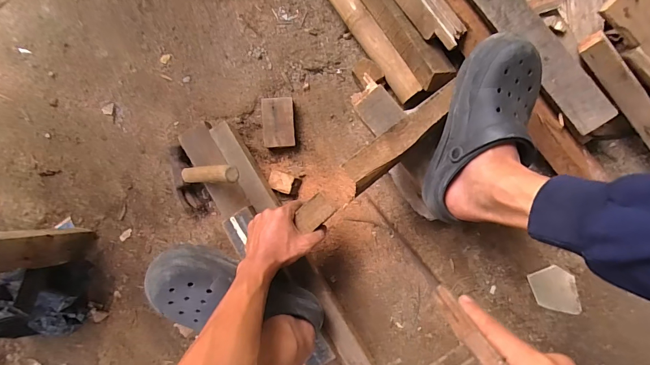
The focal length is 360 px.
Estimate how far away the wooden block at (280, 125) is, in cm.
71.1
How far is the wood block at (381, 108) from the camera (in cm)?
60.0
